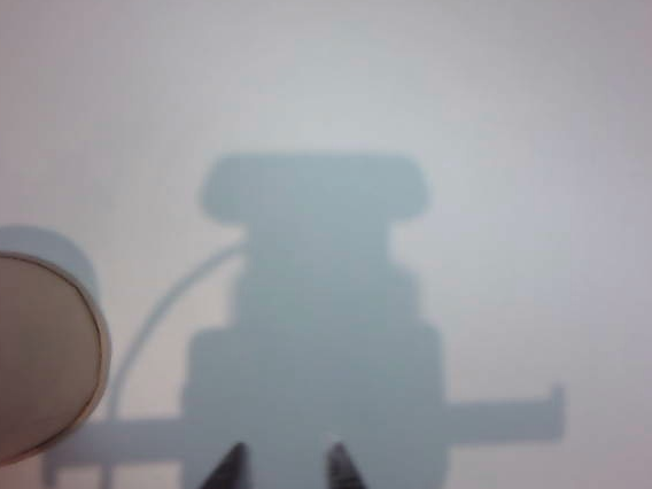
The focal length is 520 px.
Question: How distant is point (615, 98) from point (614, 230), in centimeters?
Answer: Approximately 5.9 centimeters

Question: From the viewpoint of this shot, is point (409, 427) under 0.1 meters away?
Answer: Nope

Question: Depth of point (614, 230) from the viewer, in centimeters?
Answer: Approximately 22.1 centimeters

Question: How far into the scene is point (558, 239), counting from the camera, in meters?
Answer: Approximately 0.218 meters

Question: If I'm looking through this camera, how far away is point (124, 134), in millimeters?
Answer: Approximately 204 millimeters

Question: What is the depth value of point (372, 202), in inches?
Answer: Approximately 8.3 inches

